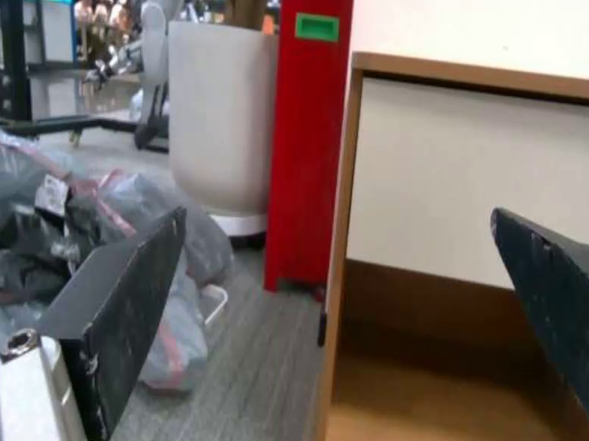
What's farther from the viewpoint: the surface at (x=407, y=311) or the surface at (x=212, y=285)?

the surface at (x=212, y=285)

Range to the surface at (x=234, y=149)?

1.025 metres

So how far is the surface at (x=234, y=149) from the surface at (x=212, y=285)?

0.288 metres

